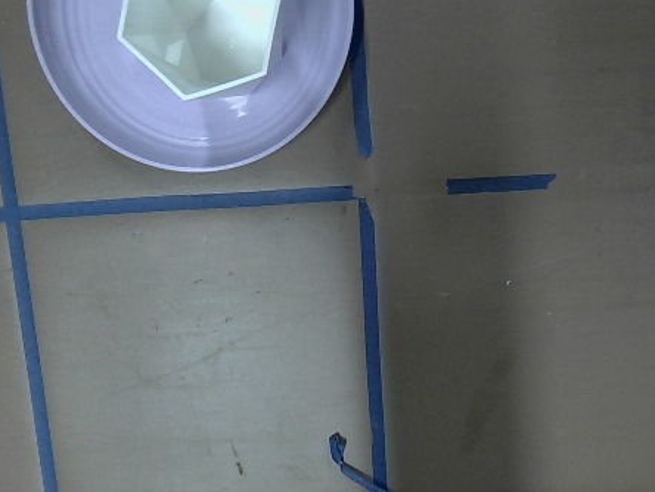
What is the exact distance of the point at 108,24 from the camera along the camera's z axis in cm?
45.4

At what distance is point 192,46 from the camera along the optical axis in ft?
1.489

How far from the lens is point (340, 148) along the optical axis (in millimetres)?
463

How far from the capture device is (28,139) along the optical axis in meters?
0.470

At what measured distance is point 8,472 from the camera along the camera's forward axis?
0.504 meters

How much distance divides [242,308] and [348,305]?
7.5 centimetres

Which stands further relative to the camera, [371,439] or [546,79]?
[371,439]

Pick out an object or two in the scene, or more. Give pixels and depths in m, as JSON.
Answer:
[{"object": "plate", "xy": [288, 117], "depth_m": 0.450}, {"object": "cup", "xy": [201, 22], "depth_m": 0.452}]

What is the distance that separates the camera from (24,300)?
485mm

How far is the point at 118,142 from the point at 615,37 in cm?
33.2

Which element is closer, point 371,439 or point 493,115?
point 493,115

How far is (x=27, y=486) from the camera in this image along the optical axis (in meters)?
0.505

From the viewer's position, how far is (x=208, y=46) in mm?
454

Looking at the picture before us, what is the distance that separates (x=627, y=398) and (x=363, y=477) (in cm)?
20.1

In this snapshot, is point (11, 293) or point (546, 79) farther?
point (11, 293)

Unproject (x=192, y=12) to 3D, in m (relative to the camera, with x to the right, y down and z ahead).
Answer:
(-0.085, -0.146, 0.442)

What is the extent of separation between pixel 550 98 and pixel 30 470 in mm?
454

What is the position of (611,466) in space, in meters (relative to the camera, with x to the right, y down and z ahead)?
(0.210, 0.163, 0.488)
